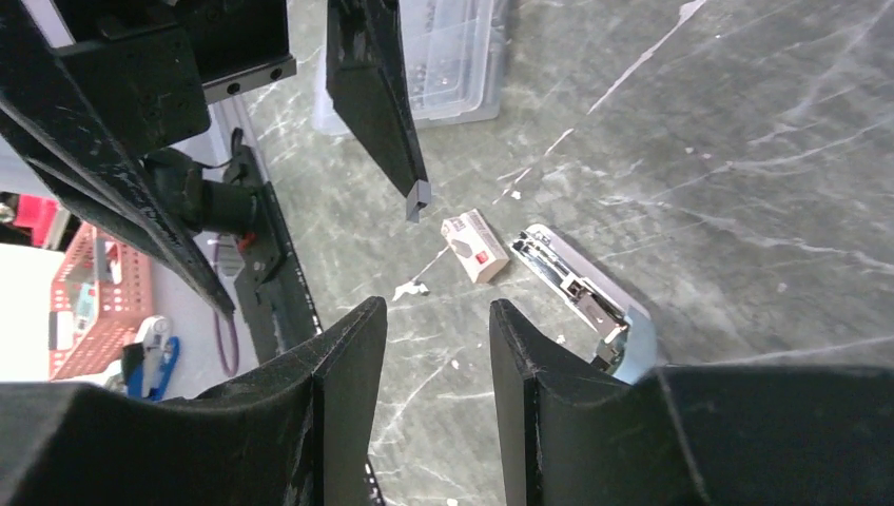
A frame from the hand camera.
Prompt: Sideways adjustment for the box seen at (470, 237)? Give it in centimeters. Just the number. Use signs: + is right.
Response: 1.7

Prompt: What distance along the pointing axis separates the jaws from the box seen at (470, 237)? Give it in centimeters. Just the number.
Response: 15.0

